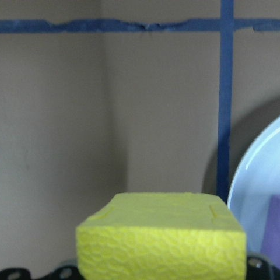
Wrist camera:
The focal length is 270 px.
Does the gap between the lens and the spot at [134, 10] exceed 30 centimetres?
No.

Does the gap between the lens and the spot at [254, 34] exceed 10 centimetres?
Yes.

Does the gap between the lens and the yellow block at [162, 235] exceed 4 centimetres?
Yes.

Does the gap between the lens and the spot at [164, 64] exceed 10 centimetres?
Yes.

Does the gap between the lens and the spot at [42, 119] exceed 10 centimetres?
Yes.

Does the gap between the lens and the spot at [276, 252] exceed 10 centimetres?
Yes.

